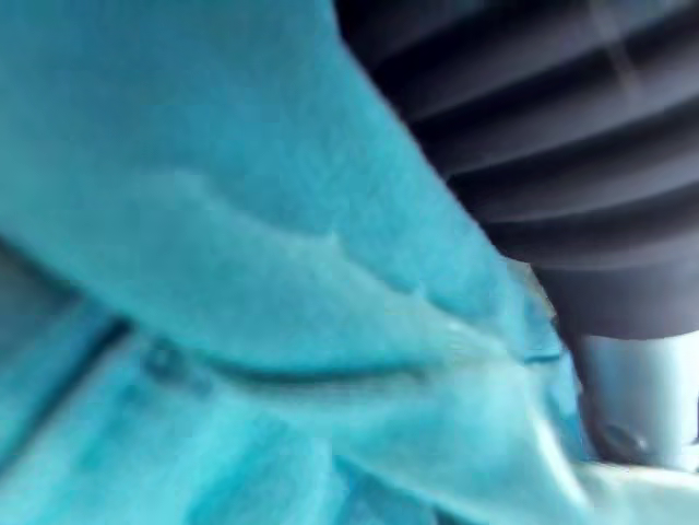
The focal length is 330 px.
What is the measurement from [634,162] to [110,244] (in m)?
0.125

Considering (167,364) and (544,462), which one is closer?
(167,364)

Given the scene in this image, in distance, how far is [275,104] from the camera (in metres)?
0.046

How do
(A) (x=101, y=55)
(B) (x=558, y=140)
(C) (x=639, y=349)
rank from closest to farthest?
(A) (x=101, y=55), (B) (x=558, y=140), (C) (x=639, y=349)

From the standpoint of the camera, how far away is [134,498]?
41mm

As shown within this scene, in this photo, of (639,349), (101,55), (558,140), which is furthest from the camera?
(639,349)

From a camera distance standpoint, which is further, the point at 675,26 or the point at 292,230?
the point at 675,26

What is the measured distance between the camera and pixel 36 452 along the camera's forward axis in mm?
37

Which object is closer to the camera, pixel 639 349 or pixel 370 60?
pixel 370 60

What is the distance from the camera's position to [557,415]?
77 millimetres

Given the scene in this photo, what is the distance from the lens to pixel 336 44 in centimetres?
4.6

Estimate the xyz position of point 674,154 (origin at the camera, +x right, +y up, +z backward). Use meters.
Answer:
(0.063, 0.023, -0.065)

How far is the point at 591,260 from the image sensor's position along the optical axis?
85 millimetres

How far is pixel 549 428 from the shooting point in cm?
7.1

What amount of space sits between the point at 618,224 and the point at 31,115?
11.4 centimetres

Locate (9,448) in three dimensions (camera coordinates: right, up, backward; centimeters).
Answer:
(-3.8, -1.9, -3.5)

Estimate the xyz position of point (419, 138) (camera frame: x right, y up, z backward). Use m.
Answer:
(0.012, 0.027, -0.067)

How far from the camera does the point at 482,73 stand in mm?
98

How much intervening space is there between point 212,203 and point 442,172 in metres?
0.052

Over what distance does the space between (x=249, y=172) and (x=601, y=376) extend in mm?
114

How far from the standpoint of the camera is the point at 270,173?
4.8 cm

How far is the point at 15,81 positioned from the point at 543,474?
10.0 cm

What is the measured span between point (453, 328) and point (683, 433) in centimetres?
10.9
